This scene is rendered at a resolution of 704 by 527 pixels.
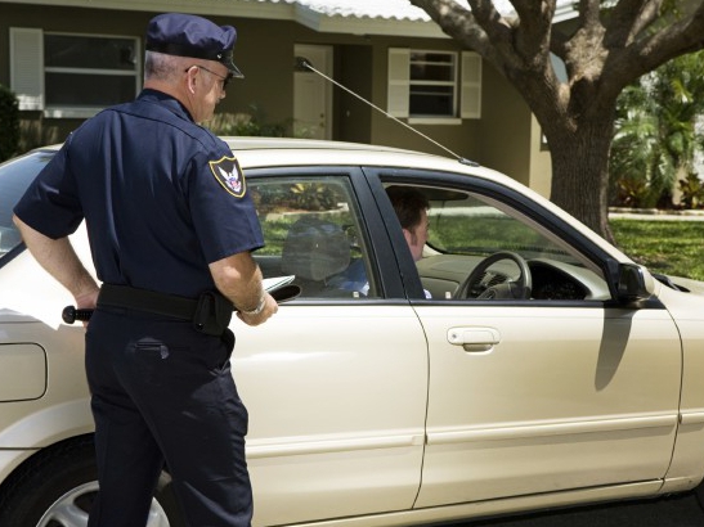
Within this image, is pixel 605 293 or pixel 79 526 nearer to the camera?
pixel 79 526

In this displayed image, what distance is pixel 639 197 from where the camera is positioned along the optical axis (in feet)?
60.3

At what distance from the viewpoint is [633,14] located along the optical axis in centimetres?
1020

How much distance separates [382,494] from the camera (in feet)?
12.8

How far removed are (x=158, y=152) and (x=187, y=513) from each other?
0.92 metres

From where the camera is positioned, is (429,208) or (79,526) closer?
(79,526)

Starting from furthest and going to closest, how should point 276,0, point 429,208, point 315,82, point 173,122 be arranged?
1. point 315,82
2. point 276,0
3. point 429,208
4. point 173,122

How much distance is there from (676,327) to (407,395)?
3.91 feet

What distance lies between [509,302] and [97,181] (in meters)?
1.71

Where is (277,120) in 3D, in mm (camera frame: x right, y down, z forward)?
(-1076, -2068, 17337)

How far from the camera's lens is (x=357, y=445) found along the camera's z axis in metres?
3.80

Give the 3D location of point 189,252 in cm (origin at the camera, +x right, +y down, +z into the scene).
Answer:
(-40, -3, 299)

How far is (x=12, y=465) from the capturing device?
11.0 ft

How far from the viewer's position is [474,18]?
34.4ft

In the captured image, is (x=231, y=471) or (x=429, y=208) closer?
(x=231, y=471)

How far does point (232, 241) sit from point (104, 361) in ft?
1.55

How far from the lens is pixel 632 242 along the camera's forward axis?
13.7m

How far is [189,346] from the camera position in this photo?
2990mm

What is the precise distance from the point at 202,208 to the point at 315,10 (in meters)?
13.4

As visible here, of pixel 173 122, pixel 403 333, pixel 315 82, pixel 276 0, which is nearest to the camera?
pixel 173 122

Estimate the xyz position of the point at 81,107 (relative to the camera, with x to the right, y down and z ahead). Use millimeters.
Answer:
(-3621, -2095, 16102)

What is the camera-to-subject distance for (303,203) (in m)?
4.12

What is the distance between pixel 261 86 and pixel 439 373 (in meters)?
13.6
